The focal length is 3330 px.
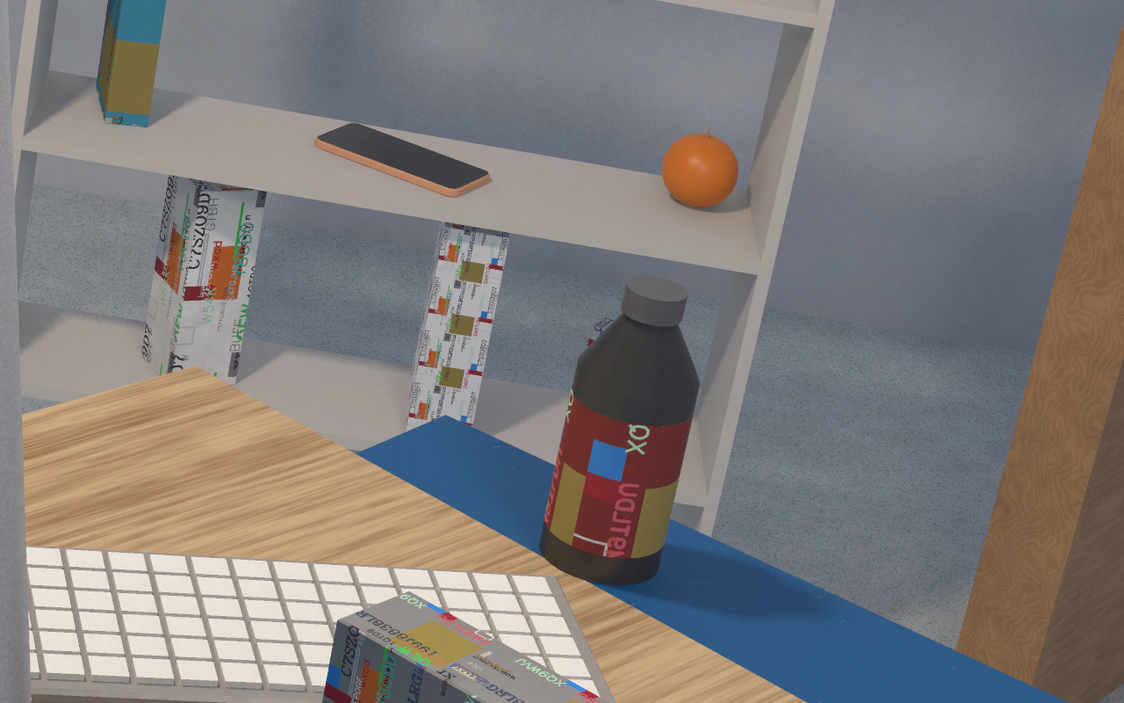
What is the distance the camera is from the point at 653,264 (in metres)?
4.177

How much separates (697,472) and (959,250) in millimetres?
1156

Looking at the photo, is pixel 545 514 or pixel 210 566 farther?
pixel 545 514

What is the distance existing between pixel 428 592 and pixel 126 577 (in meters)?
0.140

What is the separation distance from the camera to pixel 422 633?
1.143m

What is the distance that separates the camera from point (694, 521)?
10.246 feet

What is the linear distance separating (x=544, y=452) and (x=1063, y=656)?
0.557 metres

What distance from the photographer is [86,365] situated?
3.071 meters

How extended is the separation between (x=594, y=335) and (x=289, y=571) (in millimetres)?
1648

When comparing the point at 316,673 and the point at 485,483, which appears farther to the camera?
the point at 485,483

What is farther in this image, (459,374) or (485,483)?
(459,374)

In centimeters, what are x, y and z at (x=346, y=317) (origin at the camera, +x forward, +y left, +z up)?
(392.1, 25.4, 4.0)

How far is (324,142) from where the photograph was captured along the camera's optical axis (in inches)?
119.02

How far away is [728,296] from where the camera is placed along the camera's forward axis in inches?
123.84

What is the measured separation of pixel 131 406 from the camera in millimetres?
1686

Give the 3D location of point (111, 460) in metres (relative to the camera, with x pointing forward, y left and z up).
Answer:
(1.625, 0.220, -0.053)

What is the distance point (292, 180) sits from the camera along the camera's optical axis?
9.653 ft

